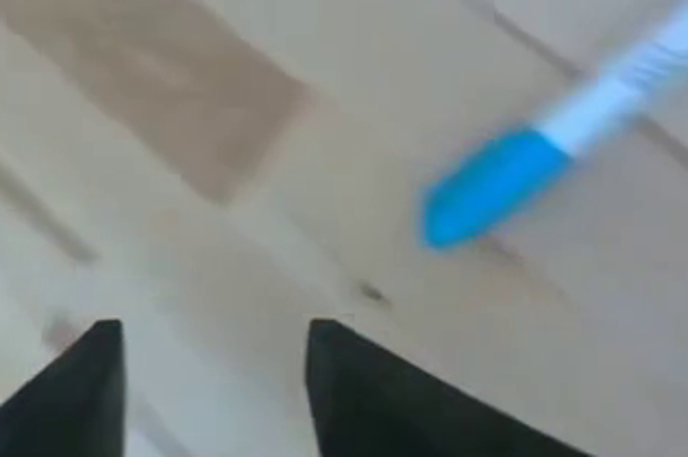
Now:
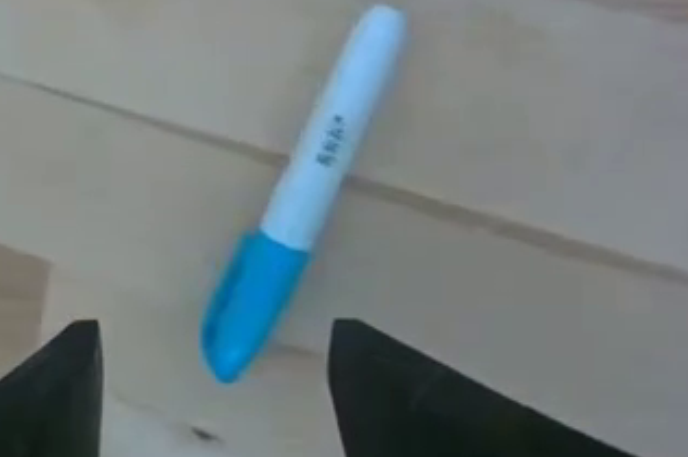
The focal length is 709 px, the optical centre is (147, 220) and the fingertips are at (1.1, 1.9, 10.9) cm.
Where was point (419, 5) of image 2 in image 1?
out of view
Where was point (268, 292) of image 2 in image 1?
[514, 184]
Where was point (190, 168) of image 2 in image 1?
[489, 52]
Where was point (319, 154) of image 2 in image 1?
[633, 78]
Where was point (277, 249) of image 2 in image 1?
[545, 149]
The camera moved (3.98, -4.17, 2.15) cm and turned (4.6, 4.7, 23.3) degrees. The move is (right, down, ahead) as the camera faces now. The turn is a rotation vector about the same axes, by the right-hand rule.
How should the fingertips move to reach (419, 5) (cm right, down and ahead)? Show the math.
In image 1: out of view, so can't triangulate
Depth ≈ 13.4 cm
Right of the camera = (x − centre x) × depth / focal length = (419 − 147) × 13.4 / 709 = 5.1 cm
Down from the camera = (y − centre y) × depth / focal length = (5 − 220) × 13.4 / 709 = -4.1 cm
From the fingertips = (right, down, depth) − fingertips = (5.1, -4.1, 13.4) − (1.1, 1.9, 10.9) = (4.0, -6.0, 2.5) cm
Between the fingers? no
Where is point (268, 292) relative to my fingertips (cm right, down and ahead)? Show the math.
In image 1: (514, 184)
Lens distortion: small
With the camera's turn undone = (514, 184) rotated by (-4.6, -4.7, -23.3) degrees = (411, 115)
Parallax in y = 115 − 292 = -177 px
Pixels from centre = 115 − 220 = -105 px
Depth = (focal length × move down − pixels from centre × move ahead) / parallax = (709 × (-4.17) − (-105) × 2.15) / (-177) = (-2956.53 − (-225.75)) / (-177) = -2730.78 / (-177) = 15.4 cm
Right of the camera = (x − centre x) × depth / focal length = (268 − 147) × 15.4 / 709 = 2.6 cm
Down from the camera = (y − centre y) × depth / focal length = (292 − 220) × 15.4 / 709 = 1.6 cm
From the fingertips = (right, down, depth) − fingertips = (2.6, 1.6, 15.4) − (1.1, 1.9, 10.9) = (1.5, -0.3, 4.5) cm
Between the fingers? no
